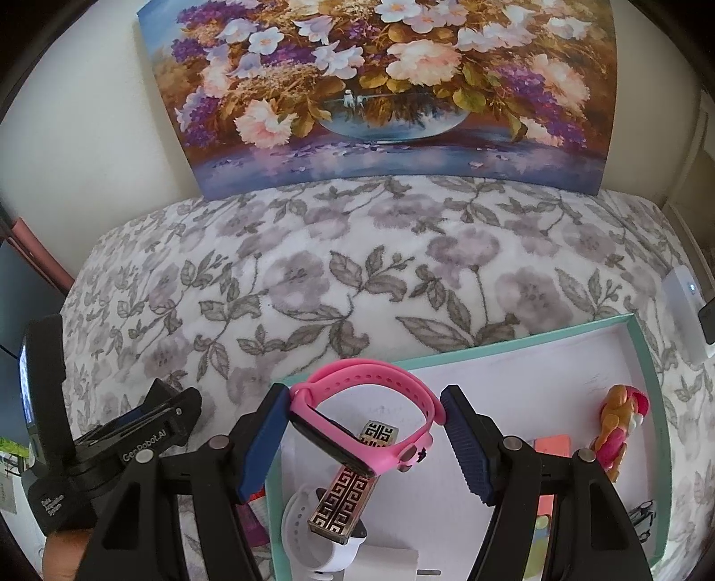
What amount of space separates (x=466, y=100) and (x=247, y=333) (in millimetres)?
332

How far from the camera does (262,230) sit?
0.30 m

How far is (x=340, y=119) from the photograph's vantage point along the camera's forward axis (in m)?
0.26

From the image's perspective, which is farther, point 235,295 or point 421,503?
point 235,295

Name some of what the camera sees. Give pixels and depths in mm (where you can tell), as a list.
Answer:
- gold-and-black patterned lighter (349, 483): 125 mm
- teal tray (648, 358)
- flower painting (380, 90): 226 mm
- white watch (304, 528)
- orange card (552, 447): 127 mm
- pink smartwatch (371, 411): 182 mm

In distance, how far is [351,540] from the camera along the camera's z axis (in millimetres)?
115

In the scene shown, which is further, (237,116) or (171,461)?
(237,116)

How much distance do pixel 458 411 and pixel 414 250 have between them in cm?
18.2

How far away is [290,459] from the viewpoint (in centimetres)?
17.0

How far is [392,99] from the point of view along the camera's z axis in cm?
23.4

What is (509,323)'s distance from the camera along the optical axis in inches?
7.75

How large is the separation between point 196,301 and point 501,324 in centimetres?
30.5

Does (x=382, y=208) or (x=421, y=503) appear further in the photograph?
(x=382, y=208)

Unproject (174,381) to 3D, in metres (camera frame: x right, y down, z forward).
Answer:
(-0.190, 0.068, 0.223)

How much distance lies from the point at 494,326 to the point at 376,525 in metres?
0.17

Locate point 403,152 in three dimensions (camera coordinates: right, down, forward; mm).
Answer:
(49, -194, 284)

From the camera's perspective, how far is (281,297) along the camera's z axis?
246 millimetres

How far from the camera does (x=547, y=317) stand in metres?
0.19
